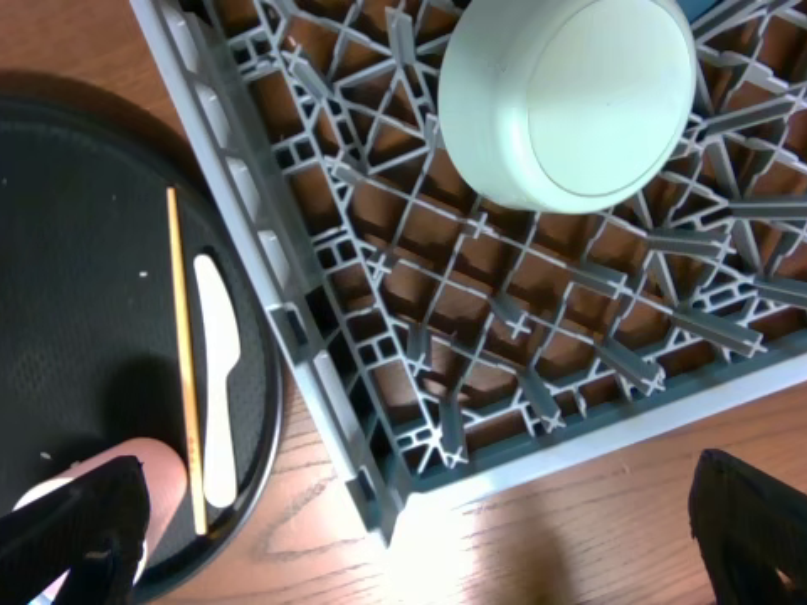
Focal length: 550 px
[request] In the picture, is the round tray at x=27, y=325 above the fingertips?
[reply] yes
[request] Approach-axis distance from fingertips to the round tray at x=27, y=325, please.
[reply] 10 in
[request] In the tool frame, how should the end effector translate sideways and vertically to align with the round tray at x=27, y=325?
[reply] 10 in to the left and 4 in down
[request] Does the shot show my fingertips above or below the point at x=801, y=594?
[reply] above
